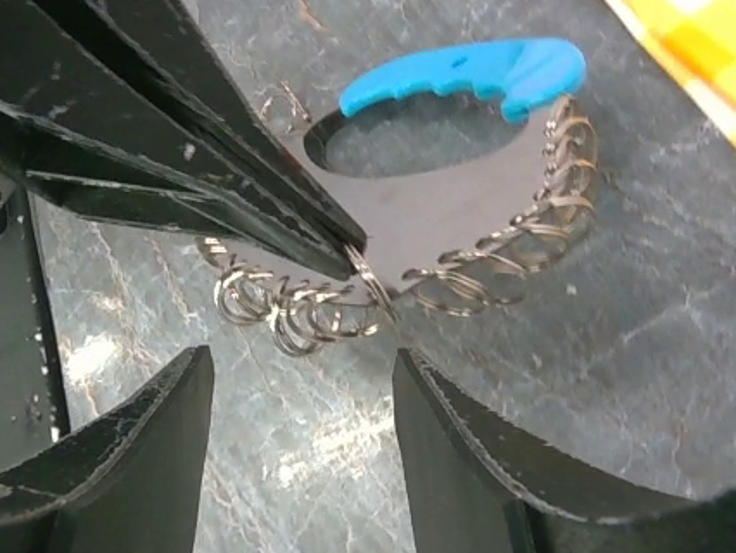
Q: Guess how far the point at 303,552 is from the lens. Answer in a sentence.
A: The depth is 23.7 cm.
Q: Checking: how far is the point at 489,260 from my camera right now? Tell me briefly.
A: 16.3 cm.
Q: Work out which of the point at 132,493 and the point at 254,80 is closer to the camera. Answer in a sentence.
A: The point at 132,493 is nearer.
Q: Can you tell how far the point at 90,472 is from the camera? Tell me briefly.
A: 8.1 cm.
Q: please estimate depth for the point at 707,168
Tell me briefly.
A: About 22.5 cm from the camera.
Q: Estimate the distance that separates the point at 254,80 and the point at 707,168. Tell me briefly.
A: Around 19.6 cm, point to point.
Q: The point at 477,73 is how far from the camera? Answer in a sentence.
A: The depth is 23.6 cm.
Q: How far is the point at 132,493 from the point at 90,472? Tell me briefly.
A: Estimated: 0.6 cm.
